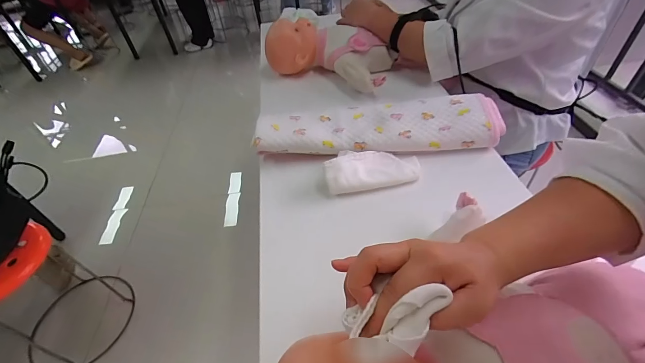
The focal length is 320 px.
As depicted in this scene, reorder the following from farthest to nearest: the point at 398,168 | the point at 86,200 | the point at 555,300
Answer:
1. the point at 86,200
2. the point at 398,168
3. the point at 555,300

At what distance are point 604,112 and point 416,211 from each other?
5.843 feet

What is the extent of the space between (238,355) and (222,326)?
128mm

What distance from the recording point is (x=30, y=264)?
0.89m

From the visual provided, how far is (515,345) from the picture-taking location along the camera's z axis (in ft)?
0.81

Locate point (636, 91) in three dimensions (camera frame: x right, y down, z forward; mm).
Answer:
(1399, -399, 1410)

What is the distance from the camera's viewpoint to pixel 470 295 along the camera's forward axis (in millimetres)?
207

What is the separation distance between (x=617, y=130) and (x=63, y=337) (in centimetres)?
164.7

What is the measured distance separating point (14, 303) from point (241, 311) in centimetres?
79.2

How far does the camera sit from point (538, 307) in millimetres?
279

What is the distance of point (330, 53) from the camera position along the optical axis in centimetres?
73.1

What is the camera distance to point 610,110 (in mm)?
1608

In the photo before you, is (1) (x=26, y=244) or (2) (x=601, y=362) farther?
(1) (x=26, y=244)

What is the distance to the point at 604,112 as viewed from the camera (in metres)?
1.61

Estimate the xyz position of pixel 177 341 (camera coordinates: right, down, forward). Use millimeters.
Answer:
(-543, 597, 1185)

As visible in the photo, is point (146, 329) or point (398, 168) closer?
point (398, 168)

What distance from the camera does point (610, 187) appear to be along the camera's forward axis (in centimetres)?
25.1

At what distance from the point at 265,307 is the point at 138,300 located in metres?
1.06

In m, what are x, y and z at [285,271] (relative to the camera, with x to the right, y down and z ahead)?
(-0.050, 0.123, 0.431)

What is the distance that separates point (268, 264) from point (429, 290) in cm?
27.3

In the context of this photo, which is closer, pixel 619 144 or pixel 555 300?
pixel 619 144

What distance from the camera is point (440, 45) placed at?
0.64 meters

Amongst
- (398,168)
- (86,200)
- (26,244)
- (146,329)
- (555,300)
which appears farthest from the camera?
(86,200)
